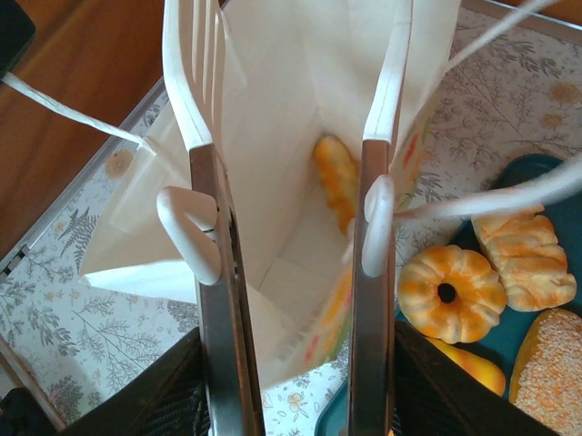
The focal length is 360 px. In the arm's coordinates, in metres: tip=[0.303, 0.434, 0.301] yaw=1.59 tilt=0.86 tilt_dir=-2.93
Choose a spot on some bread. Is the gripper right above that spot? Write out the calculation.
Bread: at (518, 242)
Where the gripper would land: (359, 352)
Error right in the picture ≈ 0.148 m
Error up in the picture ≈ 0.087 m
Picture right, in the arm's axes = (cos(yaw), sin(yaw)) = (cos(1.59), sin(1.59)) = (-0.019, 1.000)
Picture up, in the arm's axes = (-sin(yaw), cos(yaw)) = (-1.000, -0.019)
Move = error right * picture right + error up * picture up = 0.148 * (-0.019, 1.000) + 0.087 * (-1.000, -0.019) = (-0.090, 0.146) m
New position = tip + move = (0.303, 0.434) + (-0.090, 0.146) = (0.213, 0.580) m
Distance to move = sqrt((-0.090)^2 + 0.146^2) = 0.172 m
Lined up (within 0.02 m)? 0.172 >= 0.02, so no
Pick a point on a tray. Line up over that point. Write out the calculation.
Tray: at (497, 347)
Where the gripper would land: (359, 352)
Error right in the picture ≈ 0.127 m
Error up in the picture ≈ 0.003 m
Picture right, in the arm's axes = (cos(yaw), sin(yaw)) = (cos(1.59), sin(1.59)) = (-0.019, 1.000)
Picture up, in the arm's axes = (-sin(yaw), cos(yaw)) = (-1.000, -0.019)
Move = error right * picture right + error up * picture up = 0.127 * (-0.019, 1.000) + 0.003 * (-1.000, -0.019) = (-0.005, 0.127) m
New position = tip + move = (0.303, 0.434) + (-0.005, 0.127) = (0.298, 0.561) m
Distance to move = sqrt((-0.005)^2 + 0.127^2) = 0.127 m
Lined up before moving (within 0.02 m)? 0.127 >= 0.02, so no
